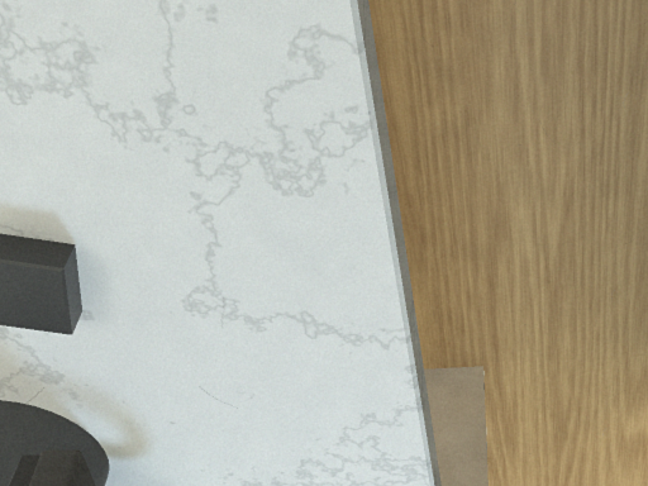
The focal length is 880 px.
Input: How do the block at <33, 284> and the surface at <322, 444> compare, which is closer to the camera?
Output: The block at <33, 284>, by the look of it.
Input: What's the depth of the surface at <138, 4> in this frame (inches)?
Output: 10.9 inches or so.
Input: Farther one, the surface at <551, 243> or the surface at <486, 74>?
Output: Farther: the surface at <551, 243>
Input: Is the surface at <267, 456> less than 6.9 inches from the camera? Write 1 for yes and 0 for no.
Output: 0
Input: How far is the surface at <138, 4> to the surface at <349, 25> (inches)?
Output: Roughly 2.6 inches in a straight line.
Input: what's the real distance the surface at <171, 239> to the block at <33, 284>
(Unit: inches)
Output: Just about 2.1 inches.
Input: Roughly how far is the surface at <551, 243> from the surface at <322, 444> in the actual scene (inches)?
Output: About 33.2 inches, straight-line.
